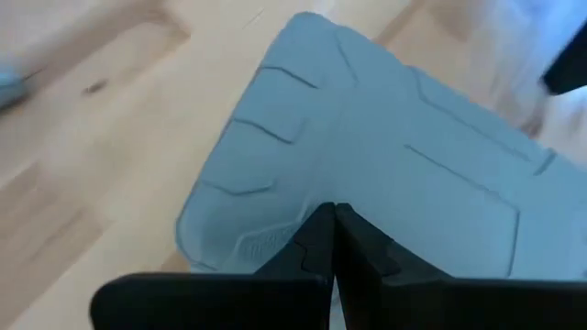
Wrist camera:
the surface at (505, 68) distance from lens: 21.0 centimetres
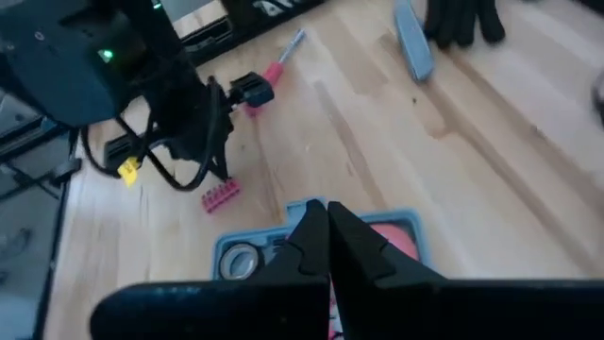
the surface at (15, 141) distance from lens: 55.2 centimetres
